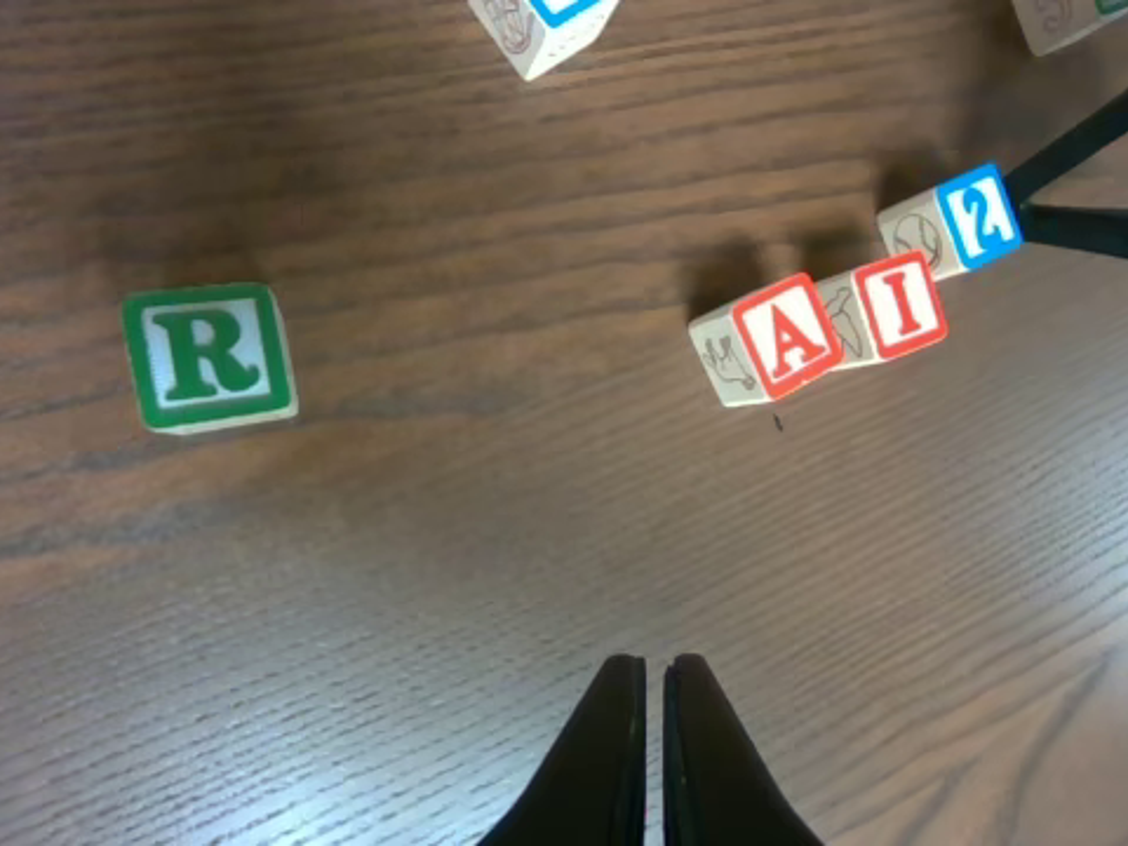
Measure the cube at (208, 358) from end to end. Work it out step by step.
True size ~ 3.1 cm
Edges: (198, 290), (220, 429)
Size in pixels = sqrt((220 - 198)**2 + (429 - 290)**2) = 141 px
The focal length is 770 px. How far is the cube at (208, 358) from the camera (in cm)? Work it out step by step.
Depth = focal length * true size / size in pixels = 770 * 3.1 / 141 = 16.9 cm
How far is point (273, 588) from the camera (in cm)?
19.7
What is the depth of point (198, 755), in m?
0.19
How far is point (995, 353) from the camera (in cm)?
29.2
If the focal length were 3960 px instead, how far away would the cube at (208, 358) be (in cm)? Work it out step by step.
Depth = focal length * true size / size in pixels = 3960 * 3.1 / 141 = 87.1 cm
